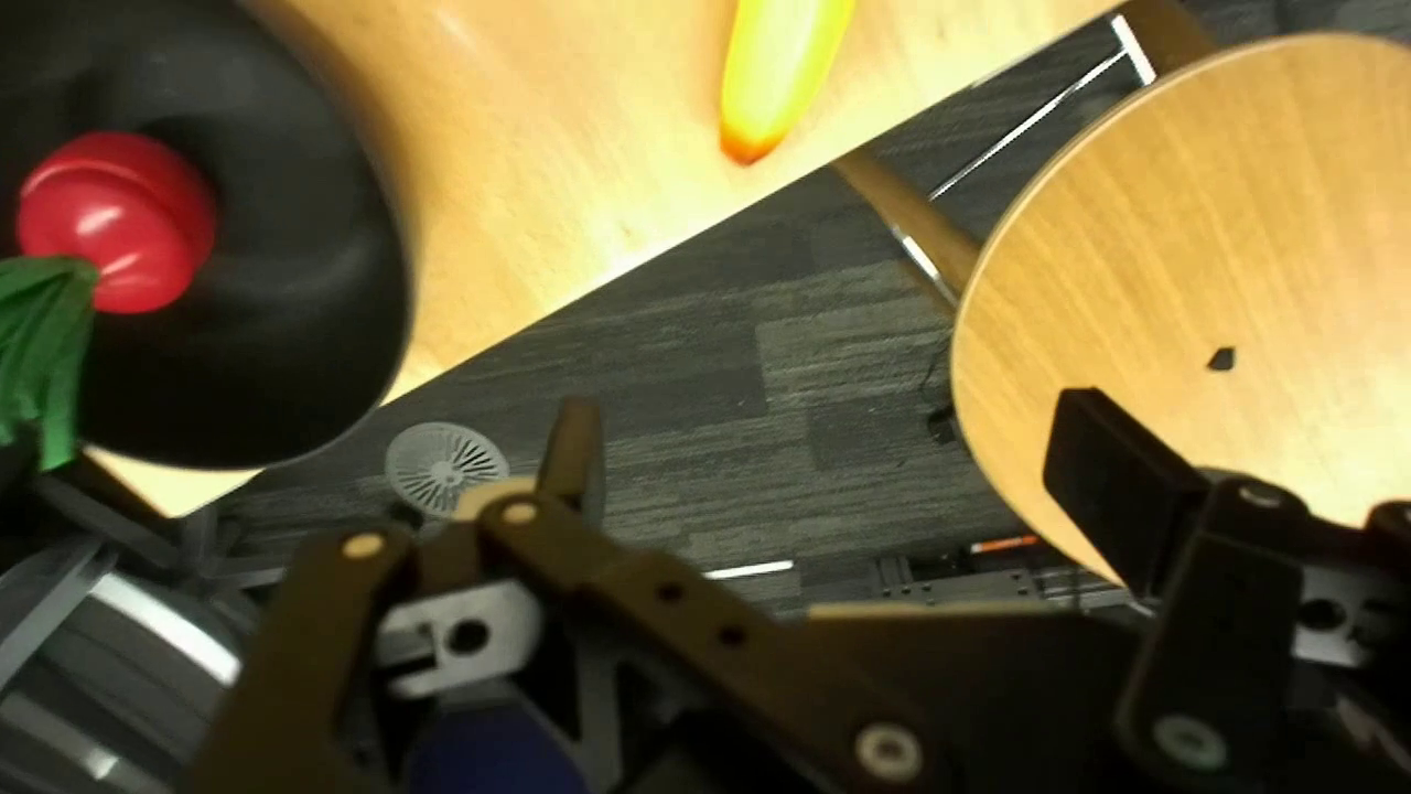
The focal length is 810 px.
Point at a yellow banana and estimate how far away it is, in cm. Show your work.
Location: (776, 77)
Opposite edges: (724, 65), (821, 87)
Size in the image = √((821 - 724)² + (87 - 65)²) = 99 px
Real size ≈ 3.5 cm
Depth = focal length × real size / size in the image = 810 × 3.5 / 99 = 28.6 cm
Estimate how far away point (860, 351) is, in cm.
138.9
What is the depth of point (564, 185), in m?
0.323
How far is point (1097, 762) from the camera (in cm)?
7.3
